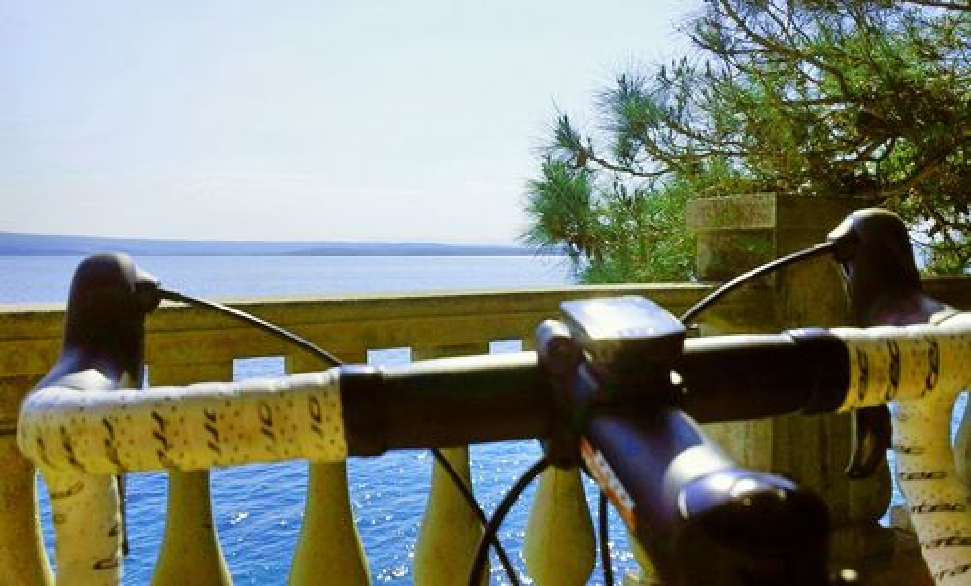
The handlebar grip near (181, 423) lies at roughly 19 inches from the camera.
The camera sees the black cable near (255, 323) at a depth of 23 inches.
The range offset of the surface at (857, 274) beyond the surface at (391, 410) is 5 inches.
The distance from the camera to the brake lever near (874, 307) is 24 inches.
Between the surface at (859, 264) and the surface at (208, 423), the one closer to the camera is the surface at (208, 423).
